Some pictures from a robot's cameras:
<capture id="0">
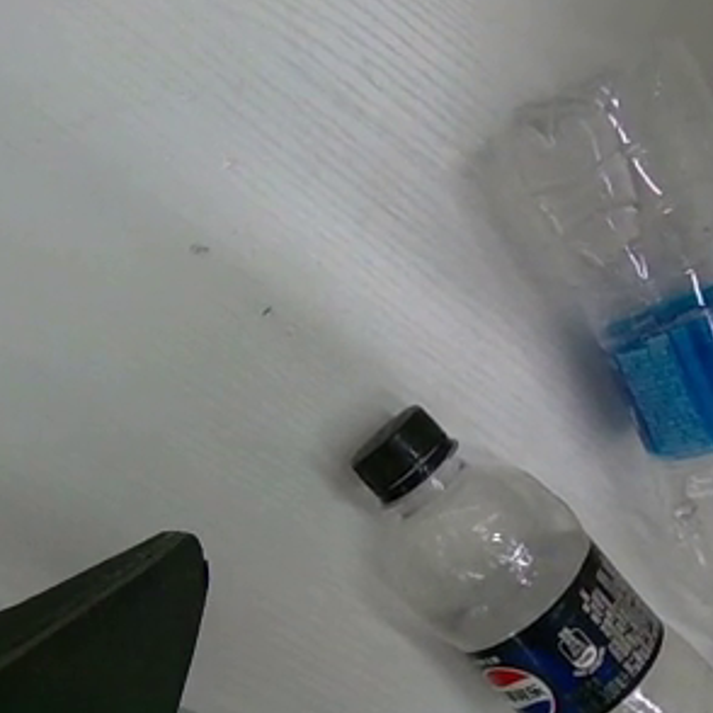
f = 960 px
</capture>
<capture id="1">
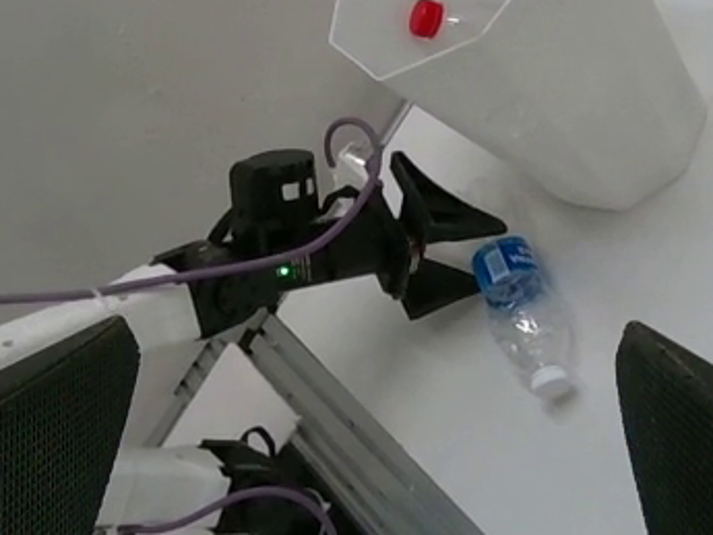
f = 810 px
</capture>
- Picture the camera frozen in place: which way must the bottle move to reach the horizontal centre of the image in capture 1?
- Left.
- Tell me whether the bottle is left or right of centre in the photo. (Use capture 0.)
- Right.
